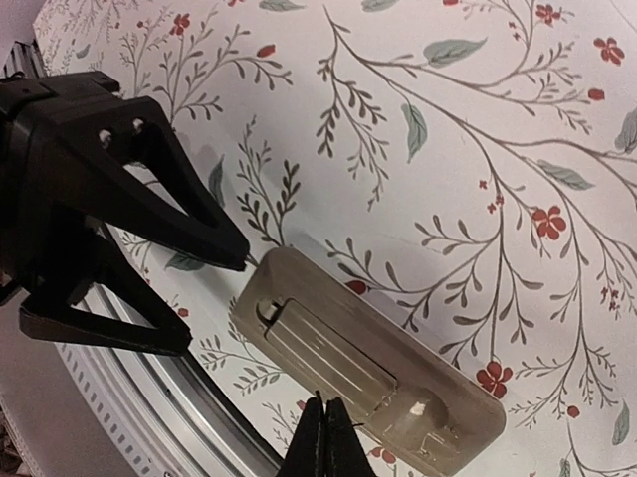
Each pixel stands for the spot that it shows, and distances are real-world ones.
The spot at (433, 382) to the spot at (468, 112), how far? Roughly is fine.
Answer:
11 cm
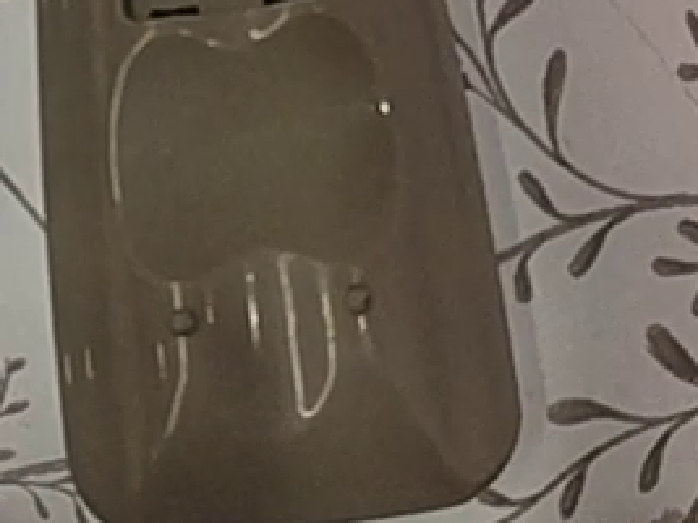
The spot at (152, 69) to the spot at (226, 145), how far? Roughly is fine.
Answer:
1 cm
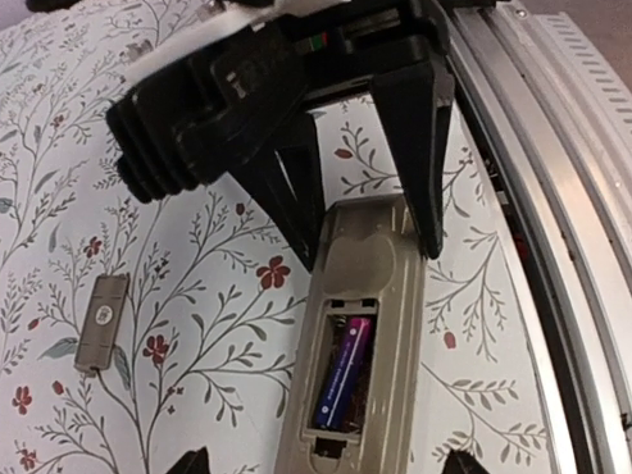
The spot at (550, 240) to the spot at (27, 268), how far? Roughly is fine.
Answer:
33 cm
